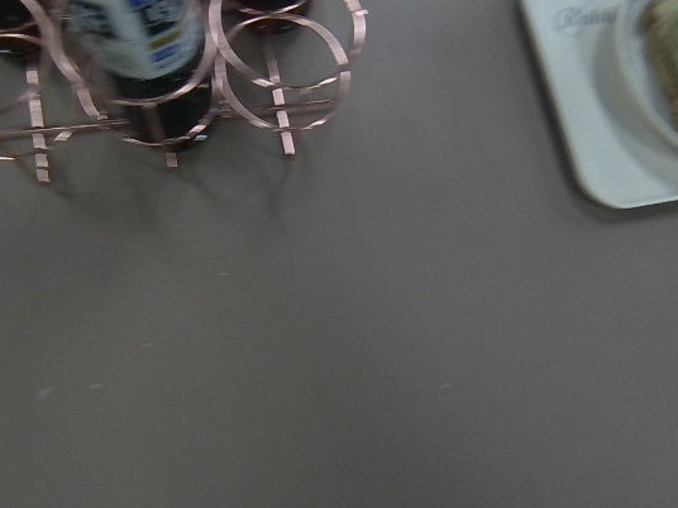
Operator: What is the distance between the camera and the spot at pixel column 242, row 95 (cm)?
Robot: about 44.0 centimeters
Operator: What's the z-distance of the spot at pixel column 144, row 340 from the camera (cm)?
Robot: about 40.7 centimeters
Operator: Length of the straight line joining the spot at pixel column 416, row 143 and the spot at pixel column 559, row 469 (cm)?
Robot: about 25.3 centimeters
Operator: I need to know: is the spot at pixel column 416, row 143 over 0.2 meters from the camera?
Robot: yes
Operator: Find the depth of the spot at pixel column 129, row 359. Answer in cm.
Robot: about 40.4 centimeters
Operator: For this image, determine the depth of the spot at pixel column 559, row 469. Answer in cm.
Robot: about 40.9 centimeters
